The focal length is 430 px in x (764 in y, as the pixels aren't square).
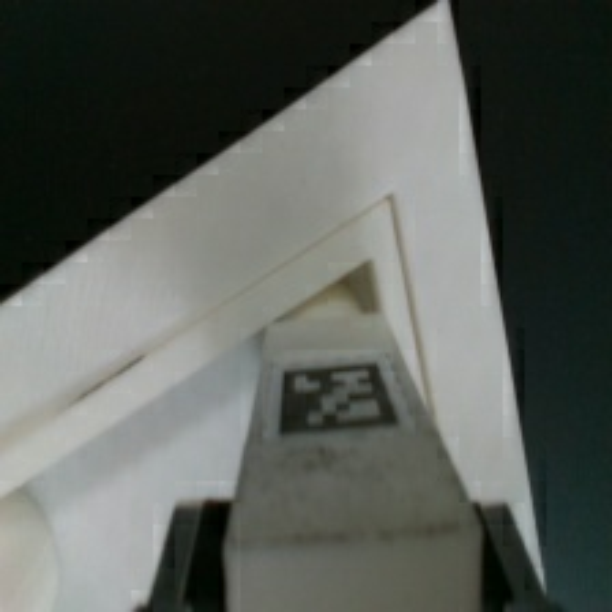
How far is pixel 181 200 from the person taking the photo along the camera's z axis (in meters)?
0.10

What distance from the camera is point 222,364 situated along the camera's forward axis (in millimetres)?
136

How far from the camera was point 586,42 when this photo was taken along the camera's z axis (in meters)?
0.13

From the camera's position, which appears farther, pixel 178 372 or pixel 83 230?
pixel 83 230

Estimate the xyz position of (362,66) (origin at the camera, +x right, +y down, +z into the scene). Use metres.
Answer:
(0.012, -0.031, 0.102)

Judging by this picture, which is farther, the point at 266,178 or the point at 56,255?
the point at 56,255

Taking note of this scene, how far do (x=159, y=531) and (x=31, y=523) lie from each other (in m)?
0.04

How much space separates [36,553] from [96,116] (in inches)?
3.12

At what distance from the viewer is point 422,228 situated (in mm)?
106

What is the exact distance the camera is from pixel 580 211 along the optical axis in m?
0.13

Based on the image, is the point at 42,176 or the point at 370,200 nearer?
the point at 370,200

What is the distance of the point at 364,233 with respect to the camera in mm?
106

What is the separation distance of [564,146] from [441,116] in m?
0.05

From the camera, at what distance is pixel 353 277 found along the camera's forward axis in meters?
0.11

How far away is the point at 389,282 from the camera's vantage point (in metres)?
0.11

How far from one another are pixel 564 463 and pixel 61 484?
16.6 centimetres

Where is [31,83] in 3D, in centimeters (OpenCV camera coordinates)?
(-8.3, -3.7, 12.9)

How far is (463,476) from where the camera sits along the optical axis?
0.11m

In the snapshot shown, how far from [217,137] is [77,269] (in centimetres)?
4.4

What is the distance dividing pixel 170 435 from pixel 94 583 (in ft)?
0.13

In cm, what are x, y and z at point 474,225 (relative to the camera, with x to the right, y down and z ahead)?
(4.0, -1.0, 10.6)
